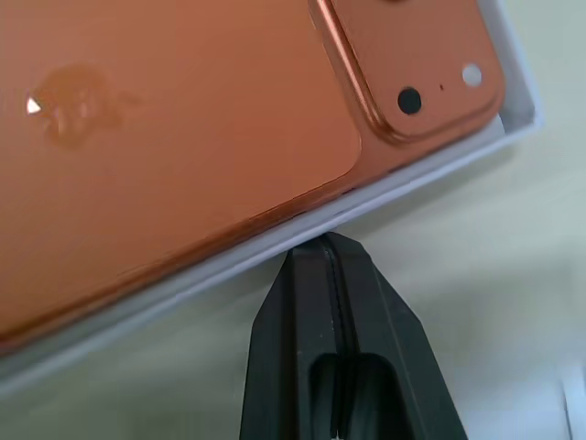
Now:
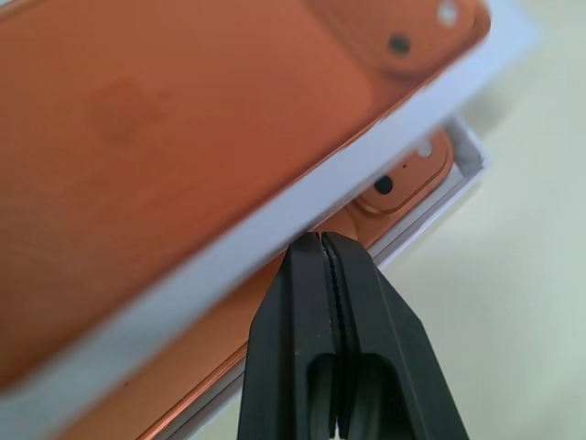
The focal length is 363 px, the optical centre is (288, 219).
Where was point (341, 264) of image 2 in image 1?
on the gripper
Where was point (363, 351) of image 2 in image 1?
on the gripper
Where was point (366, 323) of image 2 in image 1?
on the gripper
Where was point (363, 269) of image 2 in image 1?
on the gripper
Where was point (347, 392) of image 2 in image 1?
on the gripper
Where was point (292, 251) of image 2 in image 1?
on the gripper
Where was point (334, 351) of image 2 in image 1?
on the gripper
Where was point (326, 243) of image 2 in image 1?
on the gripper
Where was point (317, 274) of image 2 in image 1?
on the gripper
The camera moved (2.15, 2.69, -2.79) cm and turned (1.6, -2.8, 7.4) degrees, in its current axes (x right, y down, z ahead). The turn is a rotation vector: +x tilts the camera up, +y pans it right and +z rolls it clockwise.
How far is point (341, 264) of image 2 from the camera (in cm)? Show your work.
Match in image 1: it moves with the camera, so can't triangulate
Depth by eye ≈ 7.4 cm
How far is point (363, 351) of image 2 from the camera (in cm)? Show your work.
Match in image 1: it moves with the camera, so can't triangulate
Depth by eye ≈ 5.7 cm
